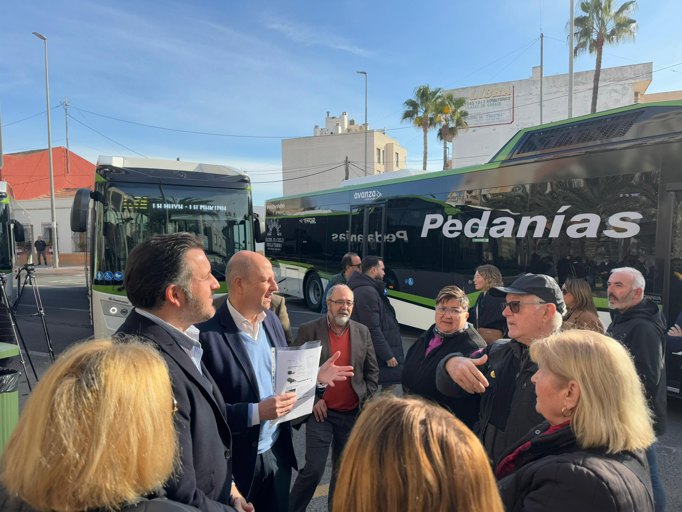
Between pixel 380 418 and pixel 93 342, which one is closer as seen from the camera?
pixel 380 418

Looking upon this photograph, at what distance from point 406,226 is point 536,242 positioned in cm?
298

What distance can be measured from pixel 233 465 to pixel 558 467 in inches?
64.6

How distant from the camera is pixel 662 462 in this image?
13.4 feet

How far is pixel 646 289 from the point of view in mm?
5254

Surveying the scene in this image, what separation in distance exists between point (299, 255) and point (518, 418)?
11727 mm

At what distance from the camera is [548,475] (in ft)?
4.66

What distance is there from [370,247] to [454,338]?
23.2ft

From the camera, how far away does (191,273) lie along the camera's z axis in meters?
2.05

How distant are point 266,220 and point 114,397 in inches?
606

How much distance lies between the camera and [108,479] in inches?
43.7

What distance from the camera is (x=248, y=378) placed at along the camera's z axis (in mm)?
2449

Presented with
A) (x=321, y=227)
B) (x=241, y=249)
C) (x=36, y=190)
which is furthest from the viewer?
(x=36, y=190)

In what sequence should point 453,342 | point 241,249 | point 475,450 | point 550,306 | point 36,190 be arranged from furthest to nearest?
1. point 36,190
2. point 241,249
3. point 453,342
4. point 550,306
5. point 475,450

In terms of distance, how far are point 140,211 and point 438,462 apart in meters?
6.67

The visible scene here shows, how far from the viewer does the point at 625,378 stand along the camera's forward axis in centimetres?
158

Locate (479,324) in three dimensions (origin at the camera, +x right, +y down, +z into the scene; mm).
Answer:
(1446, 714, 4582)

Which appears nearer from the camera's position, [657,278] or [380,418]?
[380,418]

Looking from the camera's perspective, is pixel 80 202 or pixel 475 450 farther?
pixel 80 202

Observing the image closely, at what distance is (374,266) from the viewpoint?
5.21 metres

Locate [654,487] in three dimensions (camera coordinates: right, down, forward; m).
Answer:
(1.92, 1.41, 2.68)

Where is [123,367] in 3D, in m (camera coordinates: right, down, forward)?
(-0.62, 0.32, 1.24)

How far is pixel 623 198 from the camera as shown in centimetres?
562
